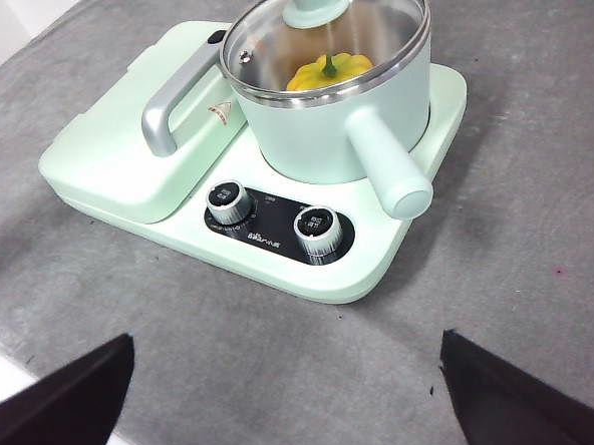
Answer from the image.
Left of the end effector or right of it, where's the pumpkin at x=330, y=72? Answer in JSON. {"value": "right"}
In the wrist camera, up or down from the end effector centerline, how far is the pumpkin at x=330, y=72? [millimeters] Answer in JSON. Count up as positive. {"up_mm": 65}
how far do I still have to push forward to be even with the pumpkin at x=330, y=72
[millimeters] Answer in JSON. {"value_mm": 285}
